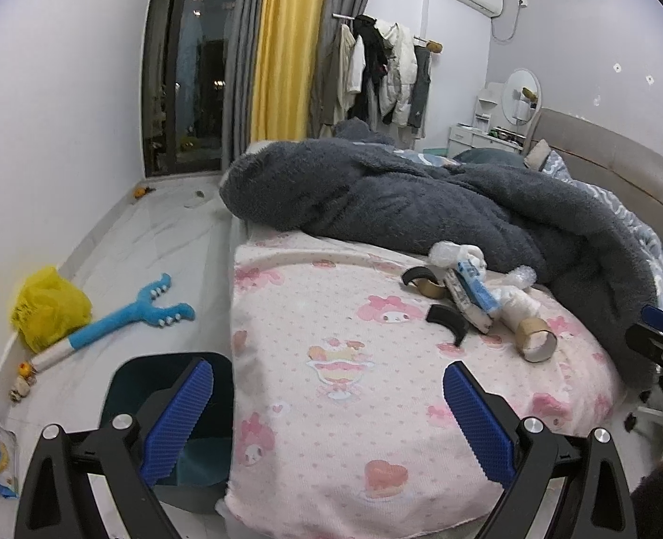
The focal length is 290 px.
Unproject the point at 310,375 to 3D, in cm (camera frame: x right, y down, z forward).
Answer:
(-1.8, 9.1, 23.8)

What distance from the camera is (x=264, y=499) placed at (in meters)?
0.169

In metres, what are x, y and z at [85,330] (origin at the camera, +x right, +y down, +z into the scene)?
(-0.791, 0.185, 0.667)

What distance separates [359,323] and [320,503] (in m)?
0.180

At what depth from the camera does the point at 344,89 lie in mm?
1599

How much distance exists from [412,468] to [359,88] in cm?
192.2

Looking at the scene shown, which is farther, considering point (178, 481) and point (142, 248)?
point (142, 248)

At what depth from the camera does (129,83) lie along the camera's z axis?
132.6cm

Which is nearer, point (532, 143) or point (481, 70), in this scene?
point (532, 143)

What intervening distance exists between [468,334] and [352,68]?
181.2 centimetres

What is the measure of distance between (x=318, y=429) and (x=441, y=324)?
0.183 meters

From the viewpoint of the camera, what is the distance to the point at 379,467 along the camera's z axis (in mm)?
173

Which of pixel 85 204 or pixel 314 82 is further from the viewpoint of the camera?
pixel 314 82

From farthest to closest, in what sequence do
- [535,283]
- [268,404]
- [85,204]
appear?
[85,204] → [535,283] → [268,404]

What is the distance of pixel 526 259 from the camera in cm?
40.1

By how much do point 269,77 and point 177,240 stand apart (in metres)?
1.244

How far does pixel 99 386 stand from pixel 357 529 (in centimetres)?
80.6

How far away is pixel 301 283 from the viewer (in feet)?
1.140

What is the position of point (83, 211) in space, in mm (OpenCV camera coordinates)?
(-1237, -308, 1039)

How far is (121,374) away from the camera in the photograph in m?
0.358

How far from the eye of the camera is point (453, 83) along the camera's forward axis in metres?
1.983

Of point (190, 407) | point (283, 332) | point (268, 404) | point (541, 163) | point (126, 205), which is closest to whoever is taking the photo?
point (190, 407)

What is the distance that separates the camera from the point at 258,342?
276 mm
